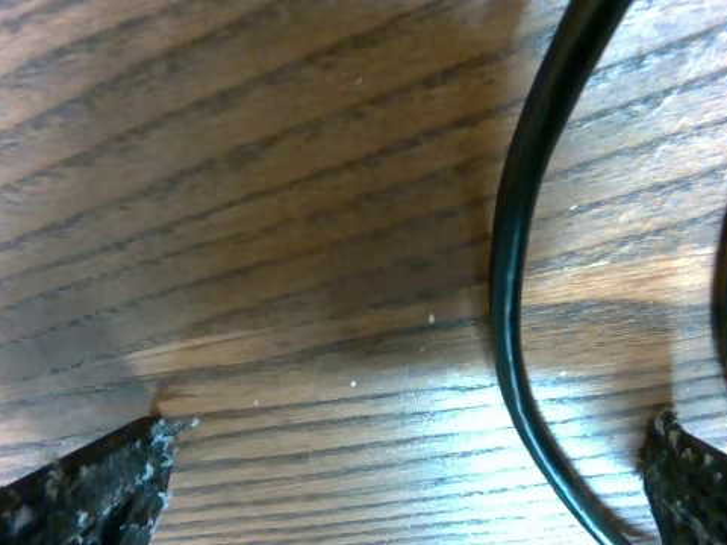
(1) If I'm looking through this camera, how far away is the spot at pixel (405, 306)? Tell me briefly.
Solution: The spot at pixel (405, 306) lies at roughly 8.2 cm from the camera.
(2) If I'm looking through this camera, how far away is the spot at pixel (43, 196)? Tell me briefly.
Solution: The spot at pixel (43, 196) lies at roughly 8.2 cm from the camera.
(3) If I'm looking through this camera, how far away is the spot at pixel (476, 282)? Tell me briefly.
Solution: The spot at pixel (476, 282) lies at roughly 7.9 cm from the camera.
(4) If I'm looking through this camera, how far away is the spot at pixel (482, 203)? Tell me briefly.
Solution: The spot at pixel (482, 203) lies at roughly 7.4 cm from the camera.
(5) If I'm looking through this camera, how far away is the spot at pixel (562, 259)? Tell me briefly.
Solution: The spot at pixel (562, 259) lies at roughly 7.6 cm from the camera.
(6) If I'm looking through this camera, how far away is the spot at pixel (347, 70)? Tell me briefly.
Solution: The spot at pixel (347, 70) lies at roughly 6.8 cm from the camera.
